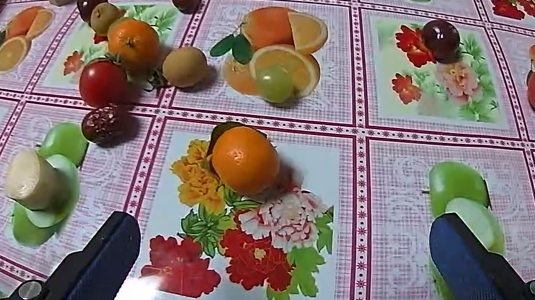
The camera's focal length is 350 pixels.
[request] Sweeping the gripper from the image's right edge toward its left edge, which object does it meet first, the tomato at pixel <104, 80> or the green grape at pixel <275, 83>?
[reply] The green grape.
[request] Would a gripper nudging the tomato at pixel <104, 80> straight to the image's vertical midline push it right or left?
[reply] Right.
